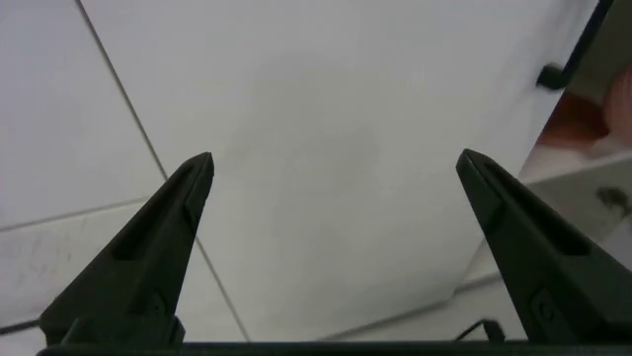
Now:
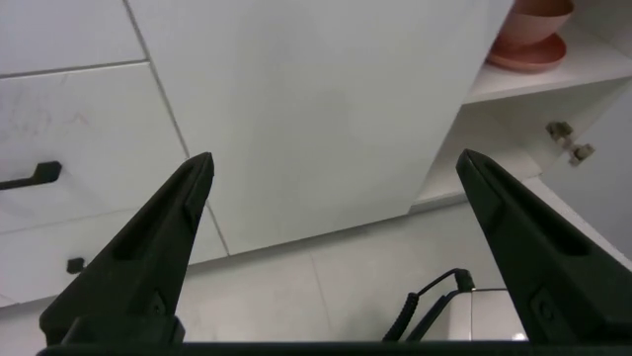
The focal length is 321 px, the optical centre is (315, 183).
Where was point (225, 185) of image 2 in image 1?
[255, 296]
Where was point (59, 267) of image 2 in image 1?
out of view
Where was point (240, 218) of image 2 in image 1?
[270, 322]
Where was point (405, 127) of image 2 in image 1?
[451, 223]
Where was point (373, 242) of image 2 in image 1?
[413, 327]
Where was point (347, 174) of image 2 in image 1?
[386, 271]
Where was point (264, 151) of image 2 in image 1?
[297, 263]
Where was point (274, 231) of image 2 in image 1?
[306, 330]
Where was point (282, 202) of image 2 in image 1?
[316, 303]
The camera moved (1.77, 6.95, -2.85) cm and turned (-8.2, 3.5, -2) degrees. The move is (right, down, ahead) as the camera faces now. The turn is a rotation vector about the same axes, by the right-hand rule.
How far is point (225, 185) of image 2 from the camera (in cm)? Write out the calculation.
Match in image 1: (255, 296)
Lens distortion: small
With the camera's turn undone = (255, 296) rotated by (8.2, -3.5, 2) degrees = (234, 245)
Shift in y = 245 − 185 = 60 px
Pixels from centre = 245 − 183 = 62 px
Depth = (focal length × move down − pixels from centre × move ahead) / shift = (321 × 6.95 − 62 × (-2.85)) / 60 = (2230.95 − (-176.7)) / 60 = 2407.65 / 60 = 40.1 cm
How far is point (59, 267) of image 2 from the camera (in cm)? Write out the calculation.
Match in image 1: out of view, so can't triangulate
Depth by eye ≈ 45.3 cm
